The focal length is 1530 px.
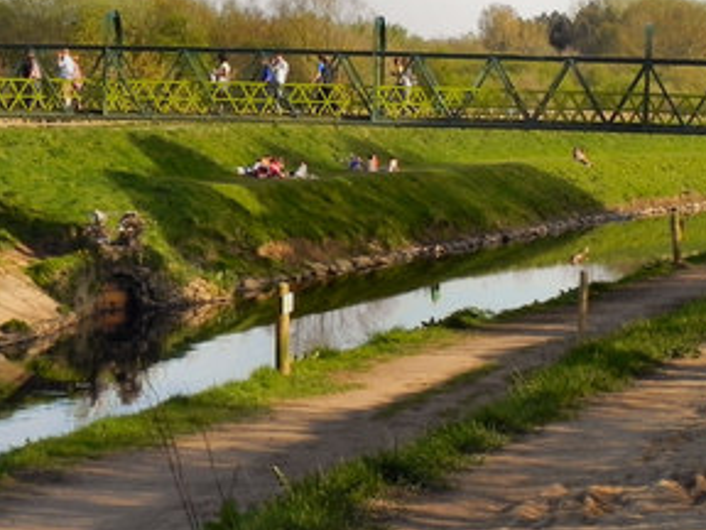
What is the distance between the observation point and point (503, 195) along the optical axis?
6004cm

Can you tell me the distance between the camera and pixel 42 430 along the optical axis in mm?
23539

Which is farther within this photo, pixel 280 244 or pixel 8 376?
pixel 280 244

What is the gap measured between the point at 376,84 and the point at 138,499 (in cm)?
3454

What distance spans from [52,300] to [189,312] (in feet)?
11.3

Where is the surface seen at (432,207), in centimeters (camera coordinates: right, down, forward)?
(285, -206, 5448)

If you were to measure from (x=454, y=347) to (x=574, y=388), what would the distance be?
1038 centimetres

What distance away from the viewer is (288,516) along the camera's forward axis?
1082 centimetres

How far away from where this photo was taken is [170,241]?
41.9m

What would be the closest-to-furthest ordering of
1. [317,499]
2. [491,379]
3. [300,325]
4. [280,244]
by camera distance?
[317,499] < [491,379] < [300,325] < [280,244]

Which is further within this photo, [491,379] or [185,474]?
[491,379]

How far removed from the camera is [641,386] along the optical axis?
17253 mm

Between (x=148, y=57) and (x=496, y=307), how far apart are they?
131ft

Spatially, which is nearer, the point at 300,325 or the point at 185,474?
the point at 185,474

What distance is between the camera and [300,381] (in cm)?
2323

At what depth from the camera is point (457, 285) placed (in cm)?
4272

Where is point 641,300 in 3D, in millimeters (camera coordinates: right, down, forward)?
(5819, 720, 30695)

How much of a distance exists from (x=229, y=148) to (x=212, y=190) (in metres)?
14.9

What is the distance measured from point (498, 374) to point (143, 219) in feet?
63.8

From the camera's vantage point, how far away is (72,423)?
24100mm

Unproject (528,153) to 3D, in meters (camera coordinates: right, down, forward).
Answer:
(8.91, -5.67, 77.28)

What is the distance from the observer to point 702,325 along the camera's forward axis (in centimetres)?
2112

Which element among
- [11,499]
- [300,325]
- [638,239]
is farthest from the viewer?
[638,239]
